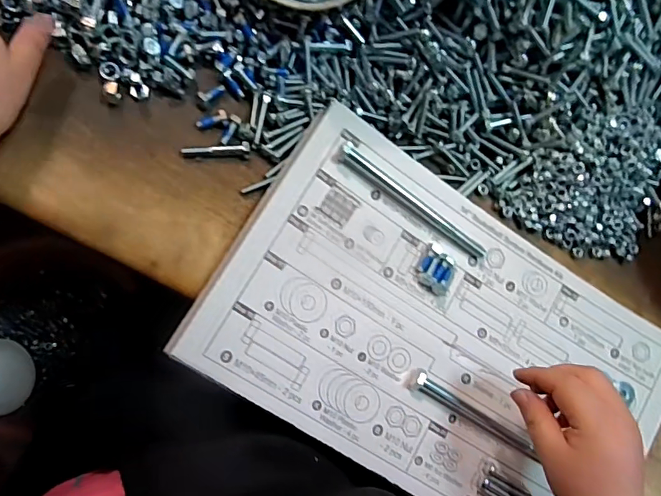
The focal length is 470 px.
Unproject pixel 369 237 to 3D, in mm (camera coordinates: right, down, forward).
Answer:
(31, -7, 390)

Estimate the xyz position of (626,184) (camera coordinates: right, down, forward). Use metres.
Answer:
(0.272, -0.055, 0.453)

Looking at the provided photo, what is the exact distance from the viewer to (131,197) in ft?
1.238

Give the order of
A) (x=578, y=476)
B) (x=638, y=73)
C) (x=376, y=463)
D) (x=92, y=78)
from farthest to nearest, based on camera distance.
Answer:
(x=638, y=73) > (x=92, y=78) > (x=376, y=463) > (x=578, y=476)

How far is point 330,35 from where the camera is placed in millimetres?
429

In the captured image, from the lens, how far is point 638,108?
45.5cm

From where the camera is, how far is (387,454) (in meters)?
0.357

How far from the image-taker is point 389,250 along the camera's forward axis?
39.3 cm

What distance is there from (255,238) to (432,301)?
15.6cm

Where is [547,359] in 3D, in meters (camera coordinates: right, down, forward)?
(0.191, 0.100, 0.408)

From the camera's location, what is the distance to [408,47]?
17.13 inches

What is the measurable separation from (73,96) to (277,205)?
7.33 inches

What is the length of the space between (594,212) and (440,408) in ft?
0.776

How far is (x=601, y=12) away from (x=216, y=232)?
1.153ft

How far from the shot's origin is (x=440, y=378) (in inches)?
15.02

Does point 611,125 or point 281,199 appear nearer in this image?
point 281,199

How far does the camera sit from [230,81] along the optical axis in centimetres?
40.8

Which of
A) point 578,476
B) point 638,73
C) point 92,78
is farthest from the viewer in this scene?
point 638,73

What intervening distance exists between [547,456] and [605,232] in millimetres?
247

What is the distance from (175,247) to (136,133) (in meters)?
0.098

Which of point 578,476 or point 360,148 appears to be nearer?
point 578,476

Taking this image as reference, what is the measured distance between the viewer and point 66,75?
38.6 centimetres

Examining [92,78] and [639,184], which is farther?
[639,184]
